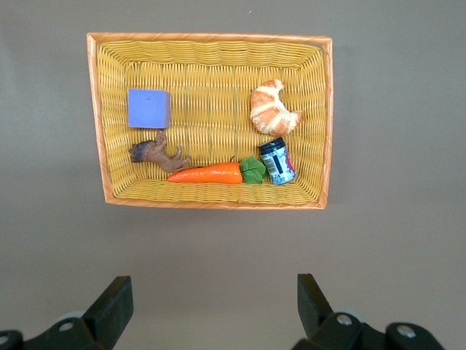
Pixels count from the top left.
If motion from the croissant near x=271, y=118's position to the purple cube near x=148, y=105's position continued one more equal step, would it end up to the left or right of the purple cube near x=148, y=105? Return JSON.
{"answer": "left"}
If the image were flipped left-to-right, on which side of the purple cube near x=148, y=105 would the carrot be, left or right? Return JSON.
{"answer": "left"}
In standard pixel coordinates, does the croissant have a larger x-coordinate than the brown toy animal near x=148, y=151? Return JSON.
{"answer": "yes"}
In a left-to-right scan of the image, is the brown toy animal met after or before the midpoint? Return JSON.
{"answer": "before"}
